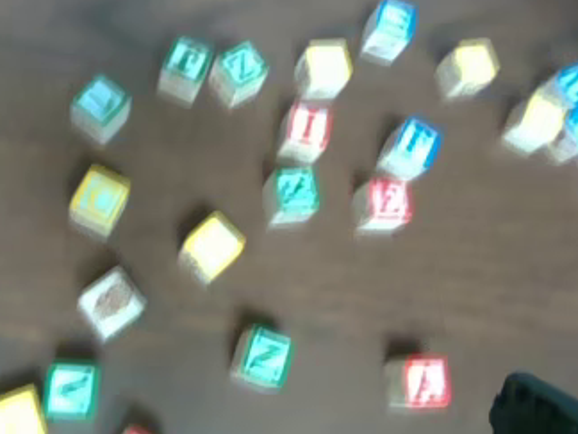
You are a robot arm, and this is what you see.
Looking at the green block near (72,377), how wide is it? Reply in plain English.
Measured across, the green block near (72,377) comes to 3.0 centimetres.
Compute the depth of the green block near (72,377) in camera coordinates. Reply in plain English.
From the lens, the green block near (72,377) is about 34.8 centimetres away.
